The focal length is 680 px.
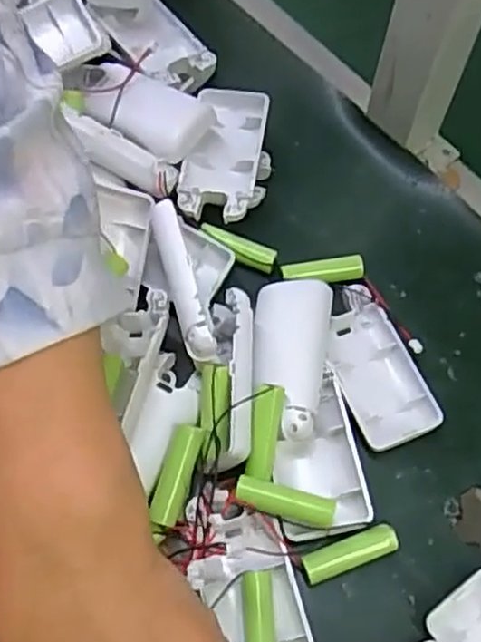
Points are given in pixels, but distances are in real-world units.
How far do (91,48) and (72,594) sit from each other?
1.050 feet

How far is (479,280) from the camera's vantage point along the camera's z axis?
416mm

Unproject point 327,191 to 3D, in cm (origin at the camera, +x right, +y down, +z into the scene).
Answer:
(5.8, -8.3, 44.9)

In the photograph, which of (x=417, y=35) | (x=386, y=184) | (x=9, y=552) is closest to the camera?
(x=9, y=552)

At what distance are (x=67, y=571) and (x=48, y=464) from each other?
0.125 feet

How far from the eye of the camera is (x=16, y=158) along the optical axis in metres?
0.245

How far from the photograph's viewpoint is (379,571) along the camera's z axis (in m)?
0.334

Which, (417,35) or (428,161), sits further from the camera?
(428,161)

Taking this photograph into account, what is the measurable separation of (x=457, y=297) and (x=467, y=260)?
0.027m

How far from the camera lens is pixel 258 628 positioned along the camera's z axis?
1.026ft

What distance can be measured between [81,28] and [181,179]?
105 mm

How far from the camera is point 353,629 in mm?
322

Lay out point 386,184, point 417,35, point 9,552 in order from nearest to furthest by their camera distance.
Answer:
point 9,552
point 417,35
point 386,184

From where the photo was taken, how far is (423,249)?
1.390ft

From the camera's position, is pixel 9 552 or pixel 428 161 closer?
pixel 9 552

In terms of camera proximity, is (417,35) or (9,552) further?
(417,35)

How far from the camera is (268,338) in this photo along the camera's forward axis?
378 mm

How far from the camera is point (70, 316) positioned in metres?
0.251

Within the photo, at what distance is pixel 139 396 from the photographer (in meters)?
0.340

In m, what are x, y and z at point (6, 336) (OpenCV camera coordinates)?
(-0.081, 0.006, 0.240)

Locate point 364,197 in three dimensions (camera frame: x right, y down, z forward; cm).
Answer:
(8.1, -7.9, 44.4)

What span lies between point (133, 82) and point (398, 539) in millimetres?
316

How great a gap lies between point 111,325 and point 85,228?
117mm
